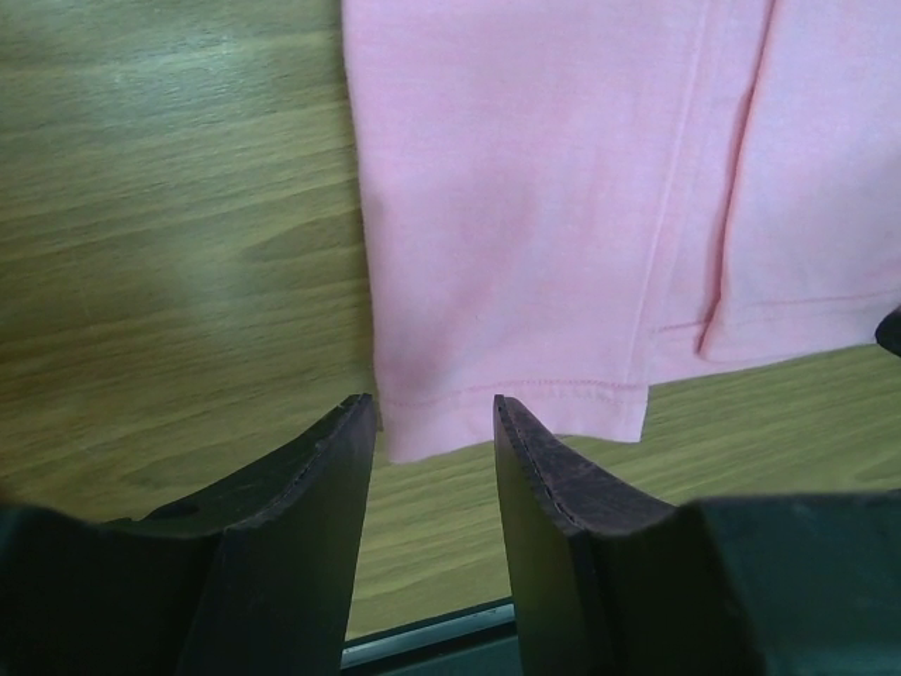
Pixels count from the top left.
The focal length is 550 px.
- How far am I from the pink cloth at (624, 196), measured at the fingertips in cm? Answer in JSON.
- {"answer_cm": 9.4}
